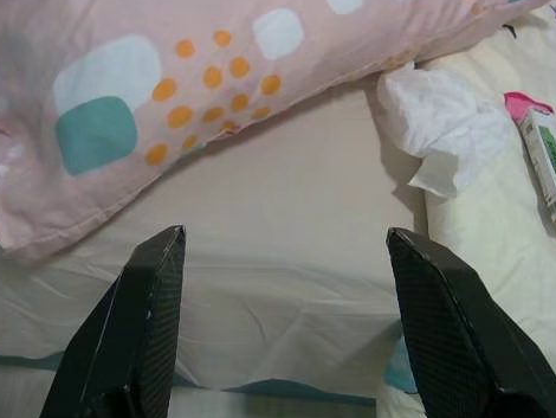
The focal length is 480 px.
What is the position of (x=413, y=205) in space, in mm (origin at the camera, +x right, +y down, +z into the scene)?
(124, -4, 427)

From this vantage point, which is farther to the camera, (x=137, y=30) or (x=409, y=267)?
(x=137, y=30)

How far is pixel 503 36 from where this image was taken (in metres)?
0.553

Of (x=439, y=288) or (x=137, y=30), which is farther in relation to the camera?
(x=137, y=30)

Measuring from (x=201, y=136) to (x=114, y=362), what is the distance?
0.258m

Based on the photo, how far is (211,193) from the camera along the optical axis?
37.5 centimetres

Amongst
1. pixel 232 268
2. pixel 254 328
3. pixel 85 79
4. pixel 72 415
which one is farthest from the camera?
pixel 254 328

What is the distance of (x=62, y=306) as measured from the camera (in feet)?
1.277

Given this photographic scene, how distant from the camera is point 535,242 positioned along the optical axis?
1.342 feet

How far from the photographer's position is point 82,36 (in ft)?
0.914

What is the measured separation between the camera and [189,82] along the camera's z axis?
0.956 feet

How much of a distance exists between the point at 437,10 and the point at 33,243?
0.370m

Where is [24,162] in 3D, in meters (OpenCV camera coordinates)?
(-0.165, -0.030, 0.294)

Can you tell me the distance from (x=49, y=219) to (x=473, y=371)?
272 mm

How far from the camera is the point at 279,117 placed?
42.6 centimetres

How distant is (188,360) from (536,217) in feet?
1.144

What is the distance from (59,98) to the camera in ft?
0.901

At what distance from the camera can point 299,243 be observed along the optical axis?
0.379 metres

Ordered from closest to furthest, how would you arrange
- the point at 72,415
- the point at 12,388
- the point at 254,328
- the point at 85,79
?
the point at 72,415
the point at 85,79
the point at 254,328
the point at 12,388

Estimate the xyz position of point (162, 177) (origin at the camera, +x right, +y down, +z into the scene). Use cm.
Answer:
(-9.0, -2.6, 36.7)

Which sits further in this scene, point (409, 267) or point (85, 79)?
point (85, 79)

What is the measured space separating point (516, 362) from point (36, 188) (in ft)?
0.925

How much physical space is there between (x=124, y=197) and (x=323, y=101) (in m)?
0.228
